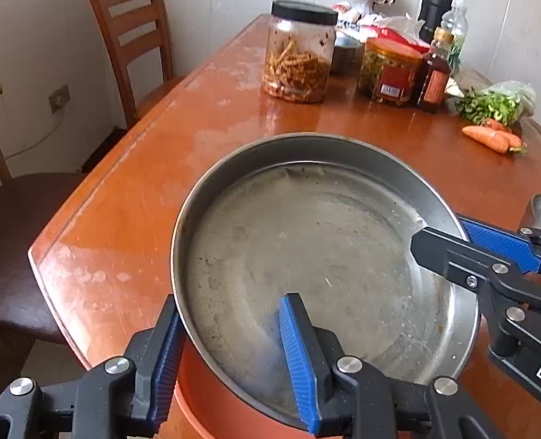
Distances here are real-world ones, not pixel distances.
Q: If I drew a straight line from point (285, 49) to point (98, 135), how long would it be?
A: It comes to 122.1 centimeters.
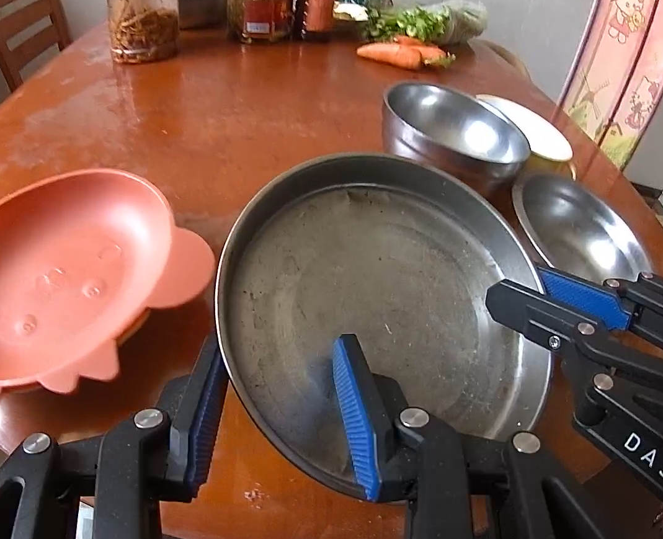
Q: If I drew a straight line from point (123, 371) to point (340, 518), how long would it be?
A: It comes to 12.0 centimeters.
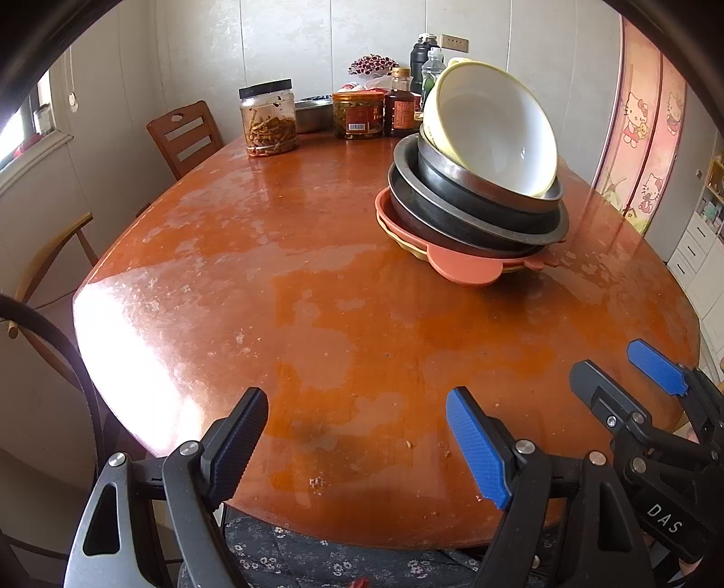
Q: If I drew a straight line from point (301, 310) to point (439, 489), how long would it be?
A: It comes to 12.9 centimeters.
